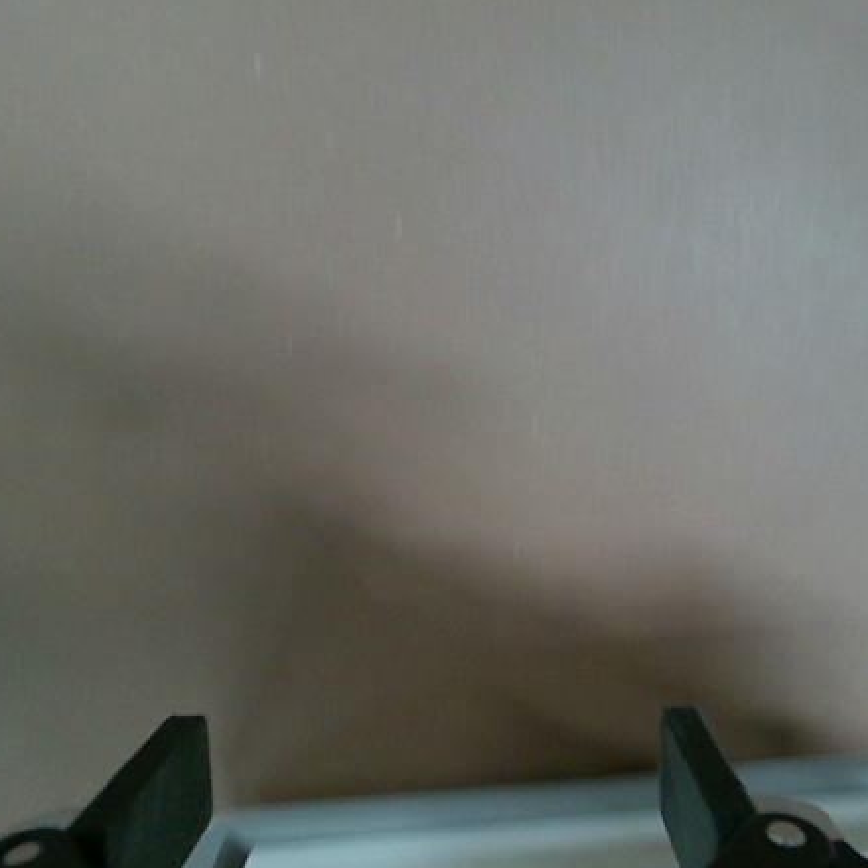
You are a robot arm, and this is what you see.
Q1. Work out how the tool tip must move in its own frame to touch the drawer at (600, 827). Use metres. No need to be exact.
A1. right by 0.05 m; down by 0.08 m; forward by 0.10 m

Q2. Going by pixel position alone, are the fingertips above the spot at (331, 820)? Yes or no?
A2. yes

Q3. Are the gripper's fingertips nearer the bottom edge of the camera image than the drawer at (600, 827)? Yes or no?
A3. no

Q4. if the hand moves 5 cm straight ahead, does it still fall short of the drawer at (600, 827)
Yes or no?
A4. yes

